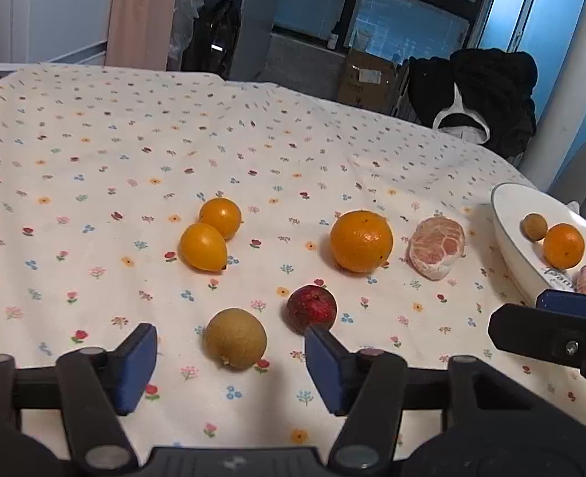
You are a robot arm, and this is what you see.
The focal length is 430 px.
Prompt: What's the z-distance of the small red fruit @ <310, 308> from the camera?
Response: 21.1 centimeters

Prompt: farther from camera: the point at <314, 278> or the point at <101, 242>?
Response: the point at <314, 278>

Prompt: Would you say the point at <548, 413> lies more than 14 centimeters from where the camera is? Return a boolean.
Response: false

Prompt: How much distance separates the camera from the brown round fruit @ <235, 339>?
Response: 18.0 centimeters

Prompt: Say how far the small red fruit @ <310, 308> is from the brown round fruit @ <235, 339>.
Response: 4.6 centimeters

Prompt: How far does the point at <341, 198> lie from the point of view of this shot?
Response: 33.3 centimeters

